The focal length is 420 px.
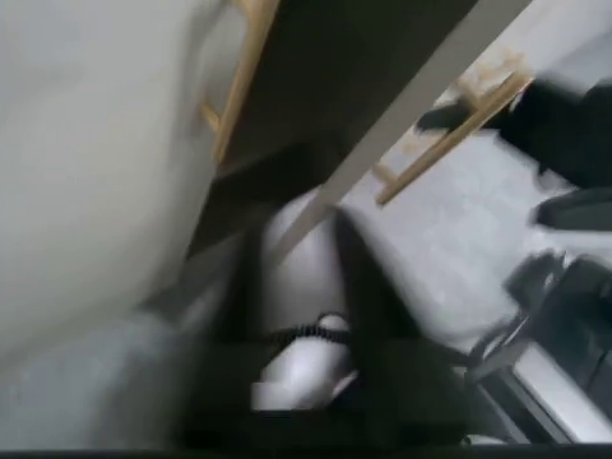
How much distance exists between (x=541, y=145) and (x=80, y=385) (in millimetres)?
736

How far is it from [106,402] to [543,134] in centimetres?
72.7

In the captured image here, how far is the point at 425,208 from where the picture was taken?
3.726 feet

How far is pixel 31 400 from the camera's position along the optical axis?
2.078 feet

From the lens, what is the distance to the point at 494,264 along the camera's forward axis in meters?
1.20

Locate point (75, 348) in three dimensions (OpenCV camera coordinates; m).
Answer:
(-0.405, 0.210, 0.693)

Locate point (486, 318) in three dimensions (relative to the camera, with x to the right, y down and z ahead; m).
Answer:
(0.463, 0.230, 1.113)

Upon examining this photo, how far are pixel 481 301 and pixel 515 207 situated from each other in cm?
37.1

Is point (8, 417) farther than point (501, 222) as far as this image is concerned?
No

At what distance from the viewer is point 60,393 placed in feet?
2.15

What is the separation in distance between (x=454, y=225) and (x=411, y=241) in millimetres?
165

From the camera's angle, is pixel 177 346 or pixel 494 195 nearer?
pixel 177 346

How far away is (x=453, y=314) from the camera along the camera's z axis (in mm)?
1056

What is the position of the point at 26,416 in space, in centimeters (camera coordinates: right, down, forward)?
(-45.0, 30.1, 62.3)

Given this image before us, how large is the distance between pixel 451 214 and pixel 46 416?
1.04 metres

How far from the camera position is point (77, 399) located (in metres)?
0.66

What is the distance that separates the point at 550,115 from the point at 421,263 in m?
0.81

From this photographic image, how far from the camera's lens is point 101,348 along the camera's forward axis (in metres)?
0.71

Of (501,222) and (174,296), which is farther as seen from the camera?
(501,222)

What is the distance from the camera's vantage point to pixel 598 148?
0.27 meters

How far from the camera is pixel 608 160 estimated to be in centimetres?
26.4
